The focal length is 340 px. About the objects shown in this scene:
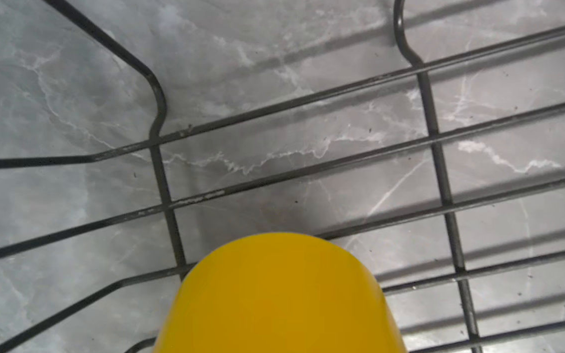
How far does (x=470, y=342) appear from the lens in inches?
5.85

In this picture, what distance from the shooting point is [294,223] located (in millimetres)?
155

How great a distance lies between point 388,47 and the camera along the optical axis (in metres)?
0.150

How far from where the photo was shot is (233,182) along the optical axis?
0.157 meters

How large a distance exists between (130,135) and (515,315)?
0.193m

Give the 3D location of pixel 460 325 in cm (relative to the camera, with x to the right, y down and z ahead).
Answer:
(8.2, 6.4, 15.1)

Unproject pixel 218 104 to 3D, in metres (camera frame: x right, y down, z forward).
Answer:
(-0.030, -0.031, 0.156)

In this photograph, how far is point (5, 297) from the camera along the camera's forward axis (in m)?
0.167

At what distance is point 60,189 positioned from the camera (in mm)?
163

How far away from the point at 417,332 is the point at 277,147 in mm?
103

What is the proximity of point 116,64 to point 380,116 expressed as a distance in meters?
0.124

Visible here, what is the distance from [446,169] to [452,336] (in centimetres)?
7.2

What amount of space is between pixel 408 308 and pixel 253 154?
9.8 centimetres

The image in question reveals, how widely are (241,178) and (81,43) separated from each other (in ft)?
0.315

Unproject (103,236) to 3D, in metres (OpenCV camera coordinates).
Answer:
(-0.087, 0.027, 0.163)

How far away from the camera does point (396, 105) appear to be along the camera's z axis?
5.92 inches

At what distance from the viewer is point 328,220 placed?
0.504 ft

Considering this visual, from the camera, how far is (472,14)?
14.7cm
